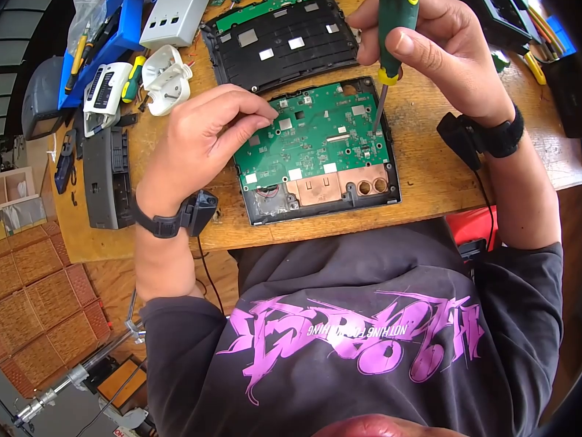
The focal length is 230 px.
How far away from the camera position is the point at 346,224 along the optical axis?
28.1cm

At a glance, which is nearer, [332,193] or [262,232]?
[332,193]

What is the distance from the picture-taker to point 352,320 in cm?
23.7

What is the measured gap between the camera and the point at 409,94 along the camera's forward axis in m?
0.218

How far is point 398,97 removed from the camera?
223 millimetres

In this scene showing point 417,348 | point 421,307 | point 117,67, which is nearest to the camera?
point 417,348

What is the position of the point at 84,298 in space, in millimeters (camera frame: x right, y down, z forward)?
(-2283, 906, 1596)

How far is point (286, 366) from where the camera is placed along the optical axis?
0.209m

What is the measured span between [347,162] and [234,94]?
13.9 centimetres

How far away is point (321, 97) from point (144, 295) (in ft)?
1.277

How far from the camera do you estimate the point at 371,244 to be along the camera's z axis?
270mm

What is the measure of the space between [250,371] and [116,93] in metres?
0.489

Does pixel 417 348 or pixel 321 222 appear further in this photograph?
pixel 321 222

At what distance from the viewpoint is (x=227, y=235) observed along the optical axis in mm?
325

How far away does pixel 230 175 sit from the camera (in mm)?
299

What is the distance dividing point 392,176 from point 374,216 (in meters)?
0.057

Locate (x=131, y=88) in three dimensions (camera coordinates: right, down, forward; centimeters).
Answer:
(-28.3, -24.0, 28.0)

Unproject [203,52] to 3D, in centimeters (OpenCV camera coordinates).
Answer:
(-12.9, -26.2, 26.2)

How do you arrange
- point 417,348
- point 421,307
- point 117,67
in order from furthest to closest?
1. point 117,67
2. point 421,307
3. point 417,348

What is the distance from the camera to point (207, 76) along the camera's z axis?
273mm

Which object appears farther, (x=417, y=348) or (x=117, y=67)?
(x=117, y=67)

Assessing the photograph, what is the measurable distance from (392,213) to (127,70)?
1.607 feet

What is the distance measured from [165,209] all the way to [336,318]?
0.229 m
